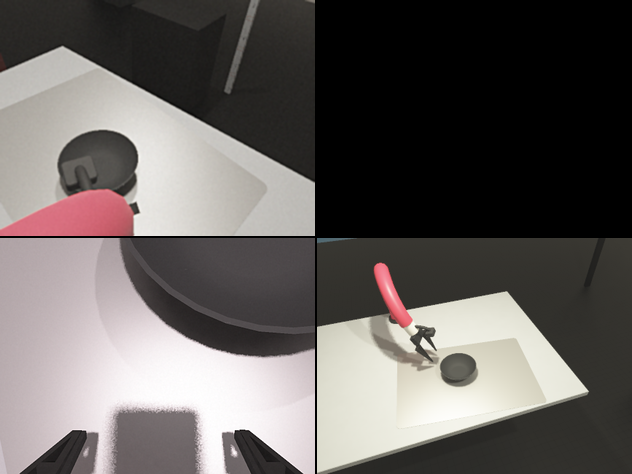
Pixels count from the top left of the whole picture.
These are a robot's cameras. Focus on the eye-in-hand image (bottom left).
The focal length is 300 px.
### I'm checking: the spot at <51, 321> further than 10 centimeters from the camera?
Yes.

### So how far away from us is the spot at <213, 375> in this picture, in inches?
6.9 inches.

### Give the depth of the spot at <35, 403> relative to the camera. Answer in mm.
178 millimeters.

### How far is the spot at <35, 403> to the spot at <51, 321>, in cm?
5.1 centimeters.

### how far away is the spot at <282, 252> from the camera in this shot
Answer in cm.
18.7 centimeters.

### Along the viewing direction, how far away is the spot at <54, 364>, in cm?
18.3 centimeters.

